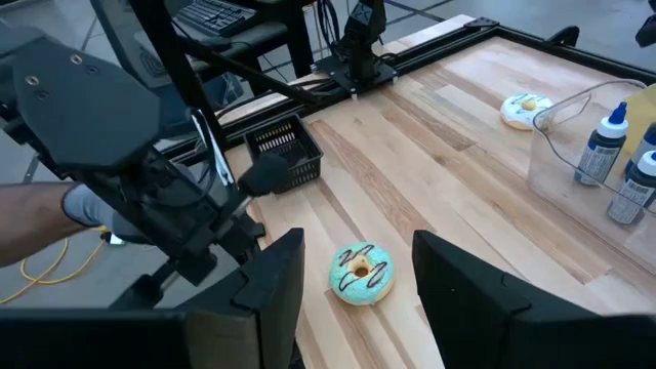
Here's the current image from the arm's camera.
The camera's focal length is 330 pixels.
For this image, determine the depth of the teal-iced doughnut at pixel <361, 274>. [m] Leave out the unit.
0.416
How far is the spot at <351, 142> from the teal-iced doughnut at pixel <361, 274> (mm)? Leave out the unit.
301
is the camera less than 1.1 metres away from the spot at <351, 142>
Yes
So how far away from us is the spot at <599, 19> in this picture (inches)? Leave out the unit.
103.9
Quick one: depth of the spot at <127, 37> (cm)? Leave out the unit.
174.1
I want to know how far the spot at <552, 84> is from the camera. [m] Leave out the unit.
0.649
